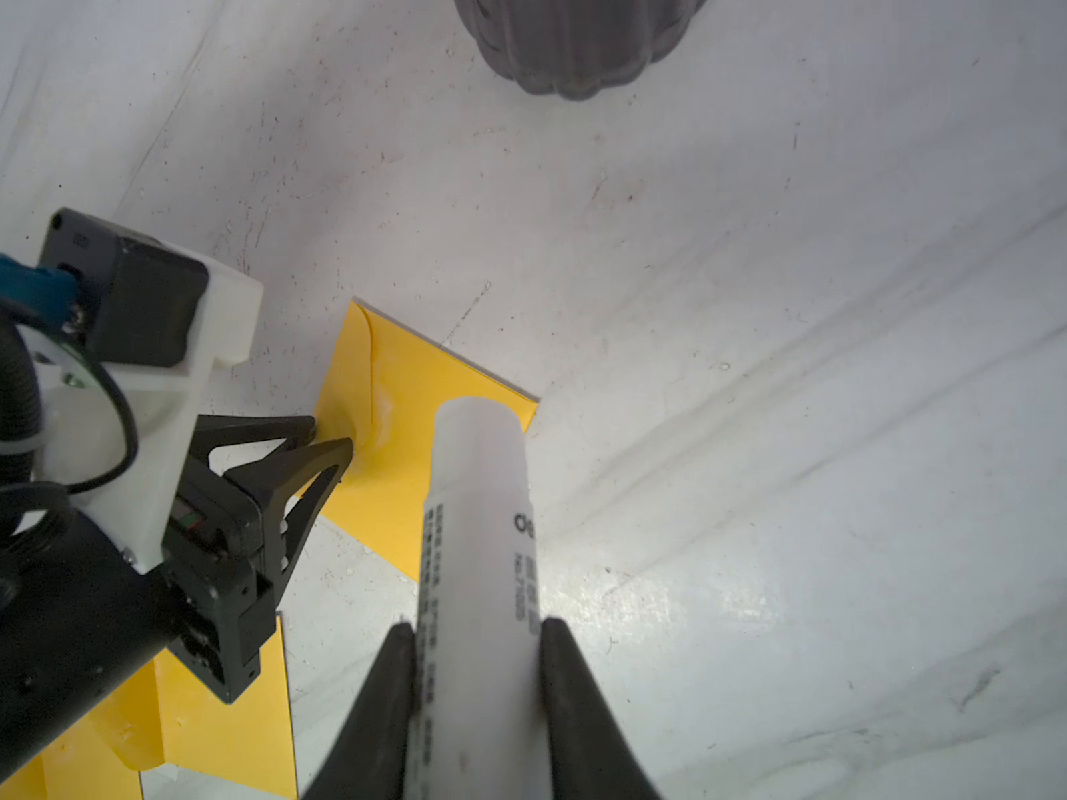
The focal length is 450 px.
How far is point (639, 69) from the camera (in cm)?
17.8
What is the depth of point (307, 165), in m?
0.241
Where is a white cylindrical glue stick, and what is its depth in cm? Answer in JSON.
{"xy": [479, 729], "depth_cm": 6.6}
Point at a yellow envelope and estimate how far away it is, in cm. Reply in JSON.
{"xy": [395, 376], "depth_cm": 23.5}
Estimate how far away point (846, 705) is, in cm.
18.3
